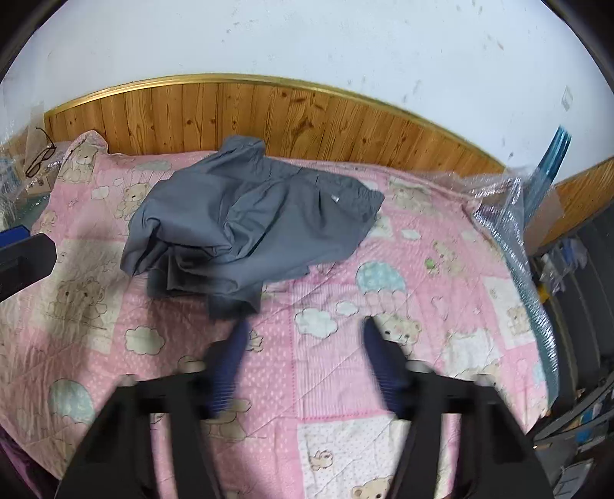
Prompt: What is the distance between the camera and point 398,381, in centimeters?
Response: 7.2

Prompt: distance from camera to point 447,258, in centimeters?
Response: 50.2

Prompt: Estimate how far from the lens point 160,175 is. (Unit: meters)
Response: 0.446

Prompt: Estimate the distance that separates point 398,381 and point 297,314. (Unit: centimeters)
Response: 27.3

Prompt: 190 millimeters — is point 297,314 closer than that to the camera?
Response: no

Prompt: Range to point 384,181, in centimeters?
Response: 61.8

